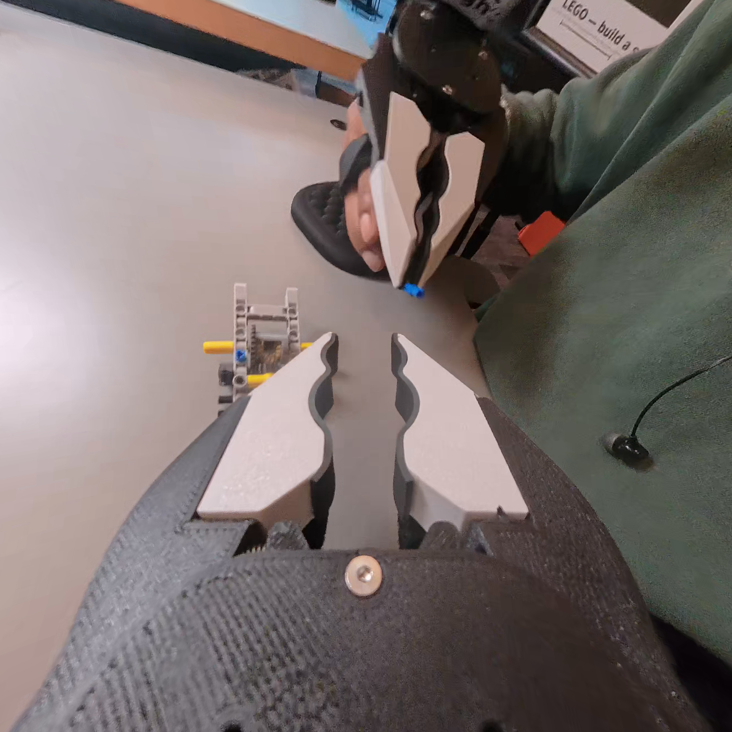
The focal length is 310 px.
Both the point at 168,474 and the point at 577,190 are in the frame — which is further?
the point at 577,190

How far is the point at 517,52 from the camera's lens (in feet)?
2.476

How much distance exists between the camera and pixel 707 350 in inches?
5.77

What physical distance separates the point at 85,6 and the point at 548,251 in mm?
619

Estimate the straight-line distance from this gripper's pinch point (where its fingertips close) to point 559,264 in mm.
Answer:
183

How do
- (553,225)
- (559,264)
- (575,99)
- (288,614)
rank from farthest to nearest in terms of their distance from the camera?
(553,225) > (575,99) > (559,264) > (288,614)

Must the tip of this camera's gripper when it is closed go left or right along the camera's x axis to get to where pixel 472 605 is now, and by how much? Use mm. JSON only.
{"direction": "right", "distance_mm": 16}

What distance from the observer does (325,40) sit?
0.442 meters

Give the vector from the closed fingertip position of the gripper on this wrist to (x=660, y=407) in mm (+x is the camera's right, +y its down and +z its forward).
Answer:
(152, 36, 6)

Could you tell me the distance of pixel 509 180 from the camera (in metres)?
0.325

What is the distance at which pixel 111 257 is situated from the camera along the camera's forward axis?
0.699 ft

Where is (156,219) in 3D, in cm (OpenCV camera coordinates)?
(-16.7, -11.7, 24.6)

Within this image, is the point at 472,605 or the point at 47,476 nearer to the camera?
the point at 472,605

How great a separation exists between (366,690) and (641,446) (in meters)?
0.192

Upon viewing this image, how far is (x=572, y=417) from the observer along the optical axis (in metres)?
0.193

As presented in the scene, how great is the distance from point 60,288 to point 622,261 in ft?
1.172

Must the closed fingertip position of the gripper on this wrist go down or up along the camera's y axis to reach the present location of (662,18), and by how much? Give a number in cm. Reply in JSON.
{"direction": "up", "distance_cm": 46.4}

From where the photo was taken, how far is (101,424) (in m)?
0.157

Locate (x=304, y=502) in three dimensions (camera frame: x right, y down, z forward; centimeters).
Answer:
(-1.4, 3.0, 6.8)

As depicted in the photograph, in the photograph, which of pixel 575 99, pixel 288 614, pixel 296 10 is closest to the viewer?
pixel 288 614

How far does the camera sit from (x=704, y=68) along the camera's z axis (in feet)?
0.651

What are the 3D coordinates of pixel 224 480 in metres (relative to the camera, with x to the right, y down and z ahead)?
(-0.032, 0.026, 0.069)

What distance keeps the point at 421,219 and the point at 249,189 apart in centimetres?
20.1

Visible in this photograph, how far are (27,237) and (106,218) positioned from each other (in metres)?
0.047

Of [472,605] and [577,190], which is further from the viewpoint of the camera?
[577,190]

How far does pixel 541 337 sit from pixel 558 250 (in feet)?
0.241

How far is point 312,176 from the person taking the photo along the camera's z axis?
0.354m
